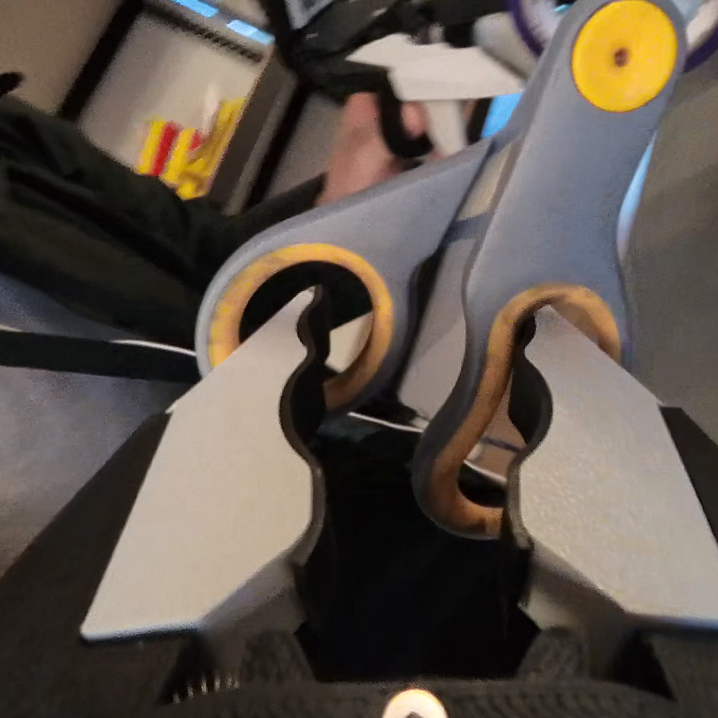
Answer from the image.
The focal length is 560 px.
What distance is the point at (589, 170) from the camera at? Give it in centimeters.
9.3cm
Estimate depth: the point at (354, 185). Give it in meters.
0.348m
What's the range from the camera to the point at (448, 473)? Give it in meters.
0.117m
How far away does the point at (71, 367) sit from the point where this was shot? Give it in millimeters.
281mm
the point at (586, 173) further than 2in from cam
Yes
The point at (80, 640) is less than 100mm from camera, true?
Yes
